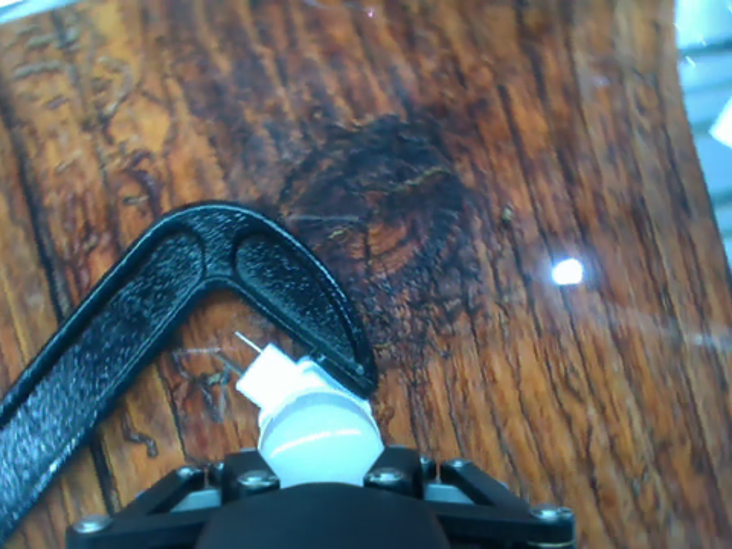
The camera is separated from point column 333, row 353 by 345 mm.
In camera coordinates, point column 435, row 447 has a depth of 369 mm.
The distance from the camera to point column 351, row 46 comes out to 352 mm.
Point column 540, row 377 sits 372 mm from the camera.
The range from the camera to point column 272, row 237 is 343 mm.
